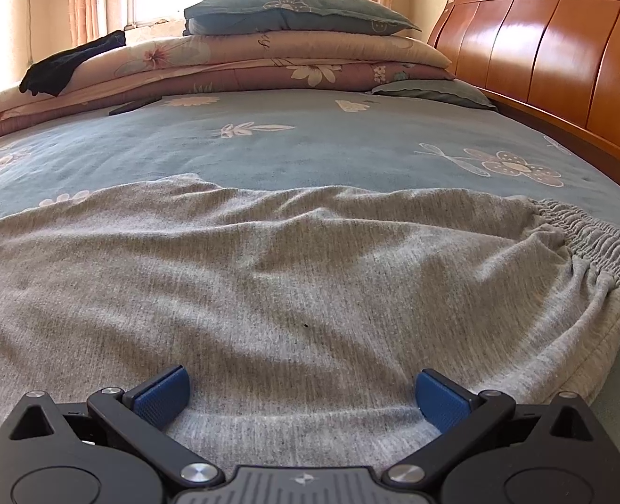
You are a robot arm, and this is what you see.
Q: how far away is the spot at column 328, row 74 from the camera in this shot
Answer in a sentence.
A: The depth of the spot at column 328, row 74 is 958 mm.
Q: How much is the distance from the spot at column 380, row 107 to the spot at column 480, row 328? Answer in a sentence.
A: Measured in 3D, the distance from the spot at column 380, row 107 to the spot at column 480, row 328 is 663 mm.
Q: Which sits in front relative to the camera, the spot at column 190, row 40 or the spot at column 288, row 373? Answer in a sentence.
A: Of the spot at column 190, row 40 and the spot at column 288, row 373, the camera is closer to the spot at column 288, row 373.
